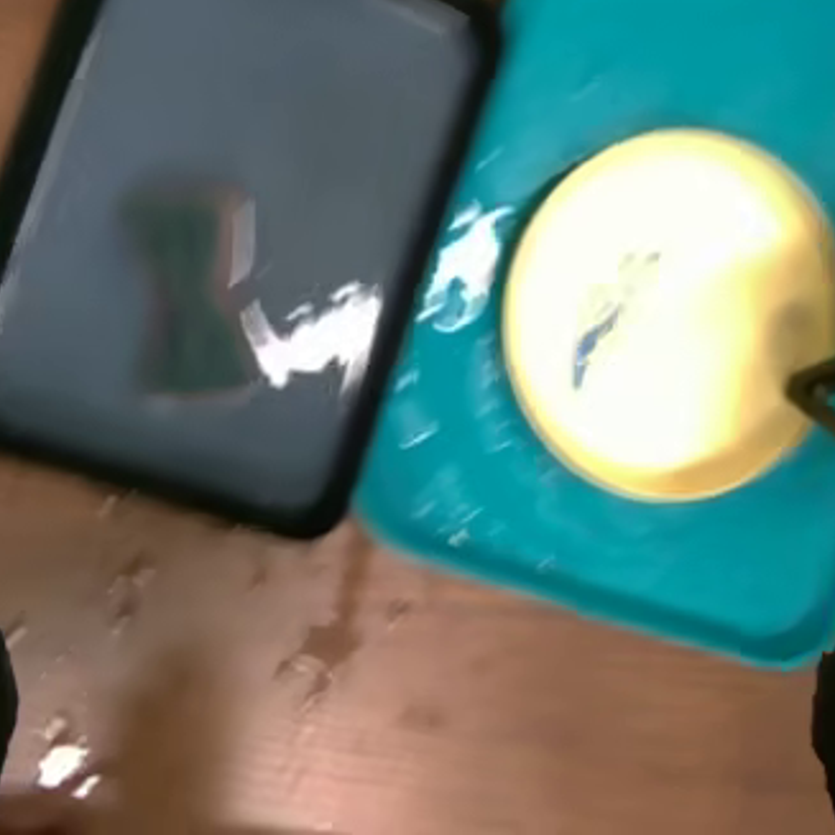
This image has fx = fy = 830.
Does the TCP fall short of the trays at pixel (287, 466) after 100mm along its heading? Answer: Yes
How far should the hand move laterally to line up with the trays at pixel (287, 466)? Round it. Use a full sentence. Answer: Lining my fingers up with the trays at pixel (287, 466) takes a sideways move of 6cm left.
